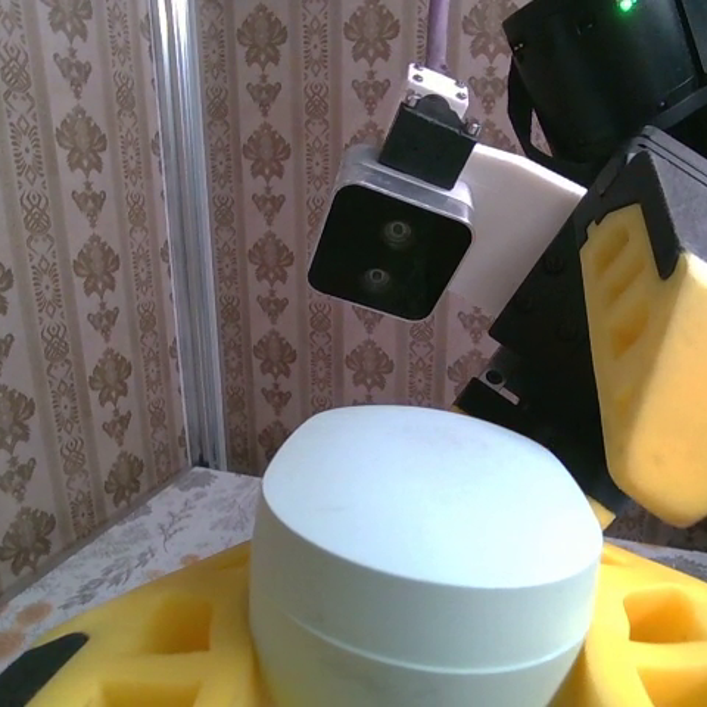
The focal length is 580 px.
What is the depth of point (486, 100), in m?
0.645
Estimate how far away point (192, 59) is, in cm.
71.6
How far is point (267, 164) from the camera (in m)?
0.735
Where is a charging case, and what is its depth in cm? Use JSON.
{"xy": [424, 560], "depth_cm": 6.0}
